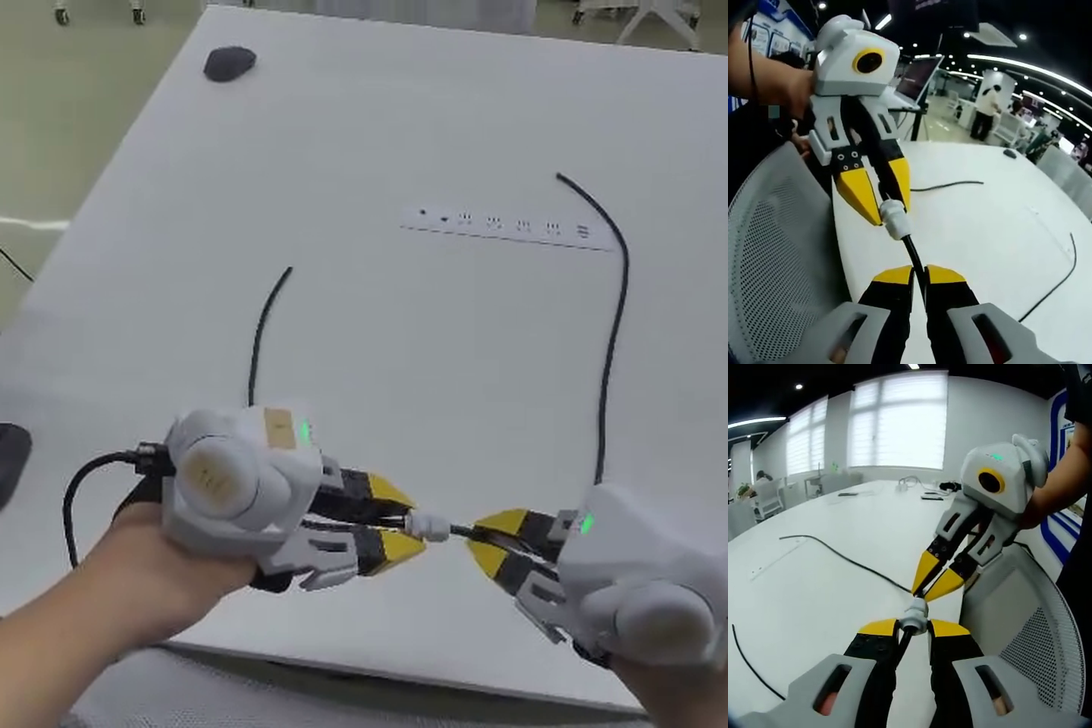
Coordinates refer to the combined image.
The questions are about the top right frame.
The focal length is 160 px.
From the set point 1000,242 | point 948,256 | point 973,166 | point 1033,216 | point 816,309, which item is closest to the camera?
point 816,309

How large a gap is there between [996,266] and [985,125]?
3658 millimetres

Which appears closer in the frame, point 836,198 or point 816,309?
point 816,309

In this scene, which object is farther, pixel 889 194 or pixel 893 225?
pixel 889 194

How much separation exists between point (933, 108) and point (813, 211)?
17.022 ft

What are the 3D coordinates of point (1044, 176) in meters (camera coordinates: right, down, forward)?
(0.881, -0.048, 0.781)

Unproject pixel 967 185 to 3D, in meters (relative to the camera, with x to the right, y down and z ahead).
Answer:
(0.179, 0.012, 0.480)

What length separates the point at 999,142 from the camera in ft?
9.291

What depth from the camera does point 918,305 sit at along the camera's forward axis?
7.54 inches

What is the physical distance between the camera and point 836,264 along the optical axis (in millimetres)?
232

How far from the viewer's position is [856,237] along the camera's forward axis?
274mm

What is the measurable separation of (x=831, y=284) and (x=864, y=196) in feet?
0.632

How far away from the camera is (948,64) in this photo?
16.202 ft

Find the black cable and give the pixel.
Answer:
[911, 254]

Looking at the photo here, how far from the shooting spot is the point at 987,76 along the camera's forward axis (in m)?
4.575

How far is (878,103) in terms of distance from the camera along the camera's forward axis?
16.3 cm

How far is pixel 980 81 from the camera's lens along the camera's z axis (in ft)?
15.680

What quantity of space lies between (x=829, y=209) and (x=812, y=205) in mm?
52
